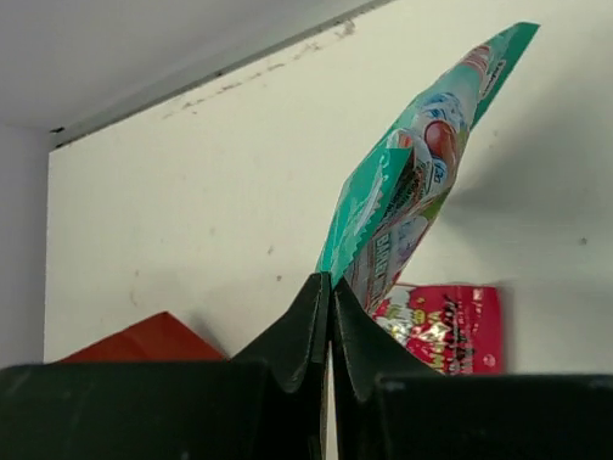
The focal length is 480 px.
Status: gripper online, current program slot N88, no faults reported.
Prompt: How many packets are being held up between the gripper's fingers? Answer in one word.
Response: One

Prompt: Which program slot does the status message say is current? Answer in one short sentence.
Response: The current program slot is N88.

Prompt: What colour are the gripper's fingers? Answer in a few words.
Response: They are black.

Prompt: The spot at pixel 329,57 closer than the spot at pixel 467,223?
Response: no

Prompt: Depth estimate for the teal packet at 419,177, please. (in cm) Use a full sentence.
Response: As far as I can tell, the teal packet at 419,177 is 15.2 cm from the camera.

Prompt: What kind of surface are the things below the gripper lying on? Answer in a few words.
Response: A flat, off-white surface with scuffs

